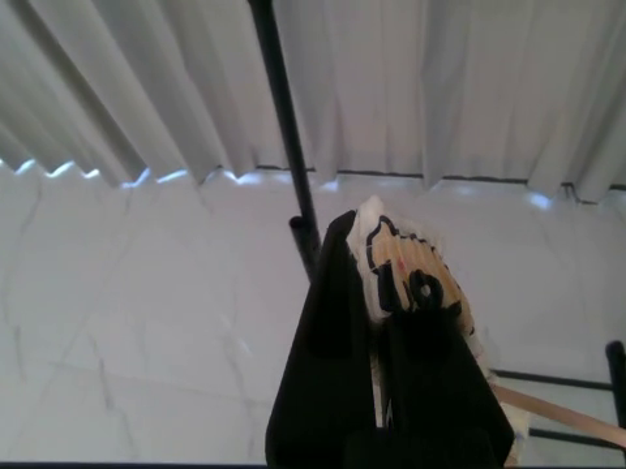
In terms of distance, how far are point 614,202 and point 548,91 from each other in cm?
51.4

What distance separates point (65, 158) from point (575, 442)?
2233mm

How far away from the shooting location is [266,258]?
1550mm

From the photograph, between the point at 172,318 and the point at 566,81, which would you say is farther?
the point at 172,318

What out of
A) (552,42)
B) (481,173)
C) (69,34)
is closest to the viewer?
(552,42)

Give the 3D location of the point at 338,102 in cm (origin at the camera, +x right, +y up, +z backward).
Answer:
(9.0, 46.0, -147.2)

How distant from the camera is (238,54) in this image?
1366 millimetres

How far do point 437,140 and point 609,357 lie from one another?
84.6 cm

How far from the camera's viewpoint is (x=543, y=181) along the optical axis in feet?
4.835

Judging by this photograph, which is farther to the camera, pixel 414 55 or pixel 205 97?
pixel 205 97

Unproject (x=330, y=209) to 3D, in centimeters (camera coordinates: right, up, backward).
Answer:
(7.0, 9.5, -162.5)

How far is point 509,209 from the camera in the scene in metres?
1.508

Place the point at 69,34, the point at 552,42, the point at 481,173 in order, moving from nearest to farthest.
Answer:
the point at 552,42 → the point at 69,34 → the point at 481,173

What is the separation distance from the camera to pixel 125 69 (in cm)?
143.5

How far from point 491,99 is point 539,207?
1.448 ft

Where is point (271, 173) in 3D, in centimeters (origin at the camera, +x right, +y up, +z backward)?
(-17.2, 25.5, -180.2)

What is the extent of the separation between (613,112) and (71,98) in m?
1.808

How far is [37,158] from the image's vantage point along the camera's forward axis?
6.450 ft

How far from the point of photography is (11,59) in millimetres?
1512

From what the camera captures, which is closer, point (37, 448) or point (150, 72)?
point (37, 448)

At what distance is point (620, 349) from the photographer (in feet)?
3.752

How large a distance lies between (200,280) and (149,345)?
0.275 metres

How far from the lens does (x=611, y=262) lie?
1327 mm
